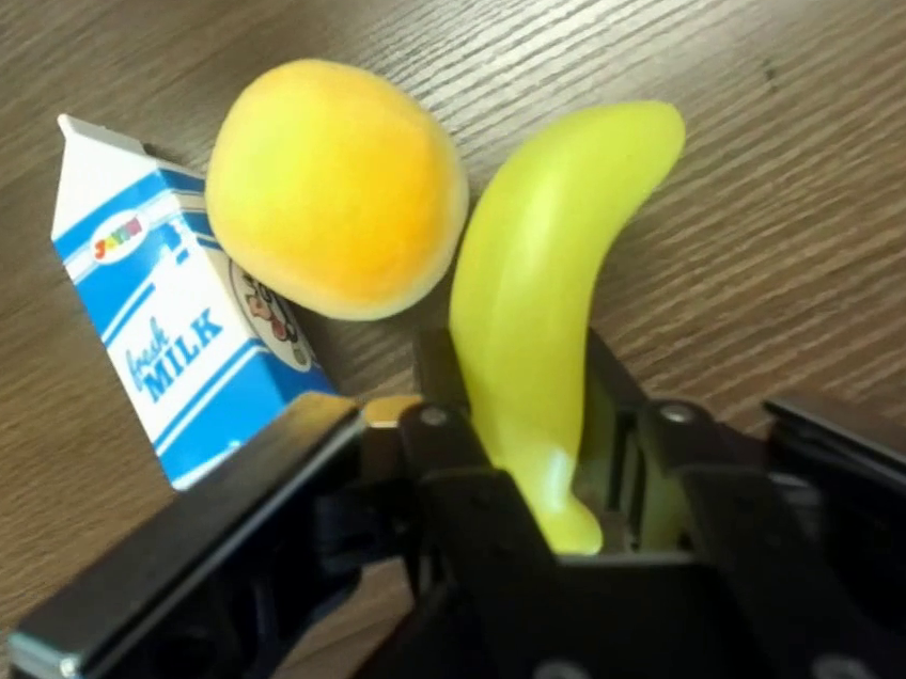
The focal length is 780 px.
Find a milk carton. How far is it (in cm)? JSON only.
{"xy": [214, 362], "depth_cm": 19.9}
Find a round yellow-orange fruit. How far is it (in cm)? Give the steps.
Pixel: (338, 184)
Edges: (291, 299), (384, 80)
Span in the image = √((384 − 291)² + (299 − 80)²) = 238 px
Physical span ≈ 5.7 cm
Depth = focal length × physical span / span in the image = 780 × 5.7 / 238 = 18.7 cm
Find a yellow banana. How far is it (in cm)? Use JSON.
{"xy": [575, 180], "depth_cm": 15.7}
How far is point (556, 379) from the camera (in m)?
0.15
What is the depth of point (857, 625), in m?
0.07
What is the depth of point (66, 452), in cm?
25.8
